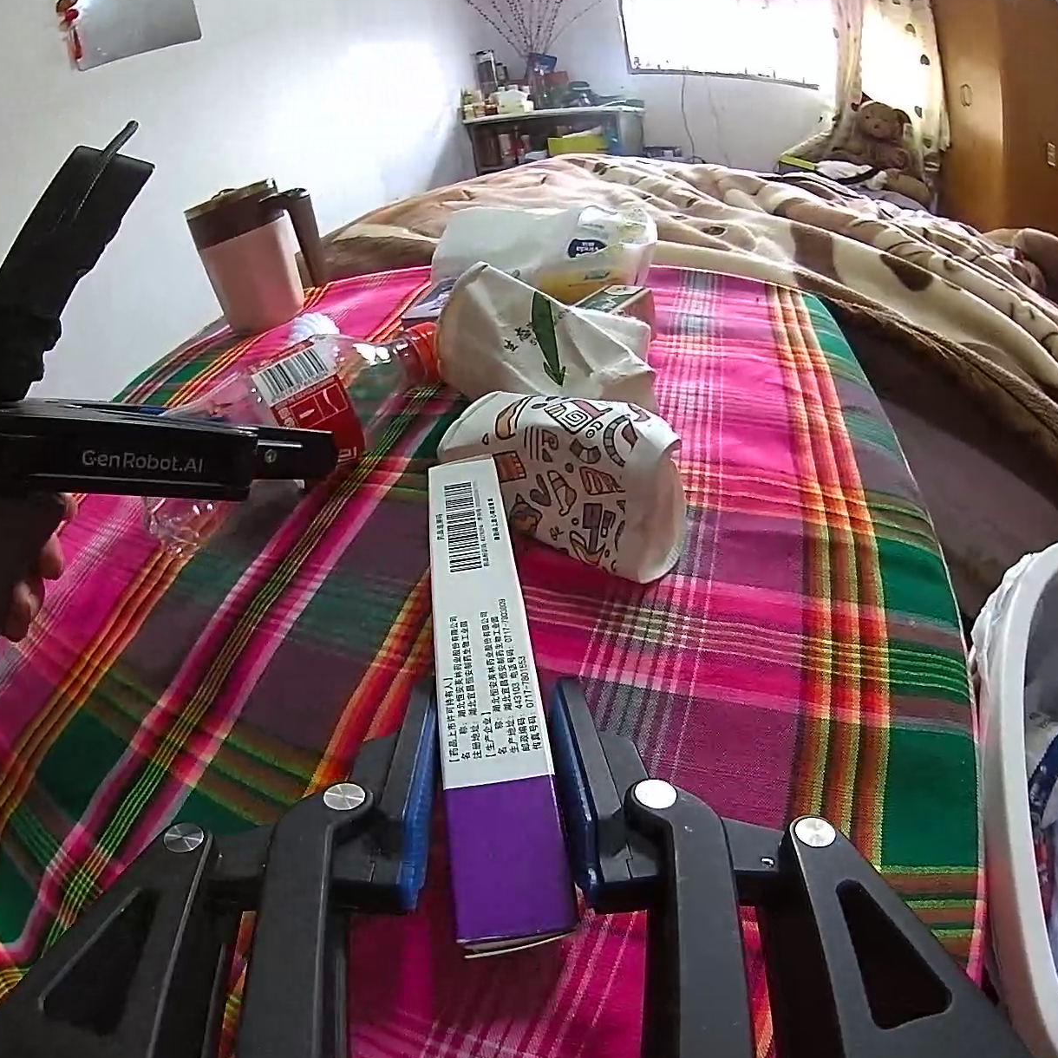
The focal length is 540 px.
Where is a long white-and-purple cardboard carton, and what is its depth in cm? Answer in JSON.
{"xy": [493, 682], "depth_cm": 10.8}
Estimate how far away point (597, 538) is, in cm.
16.4
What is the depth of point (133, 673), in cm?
17.3
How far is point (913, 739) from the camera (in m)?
0.111
